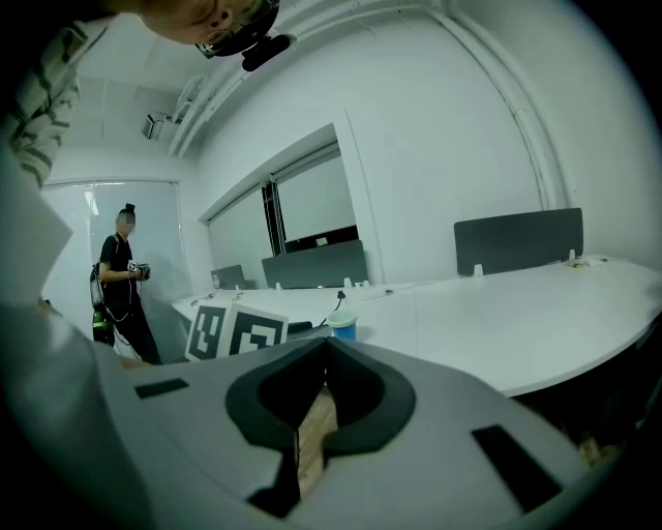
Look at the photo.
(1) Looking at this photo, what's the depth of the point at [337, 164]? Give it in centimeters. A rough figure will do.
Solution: 101 centimetres.
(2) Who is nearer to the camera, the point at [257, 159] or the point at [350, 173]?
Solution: The point at [350, 173].
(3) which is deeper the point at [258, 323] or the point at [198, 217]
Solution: The point at [198, 217].
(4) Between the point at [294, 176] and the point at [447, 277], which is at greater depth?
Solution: The point at [294, 176].
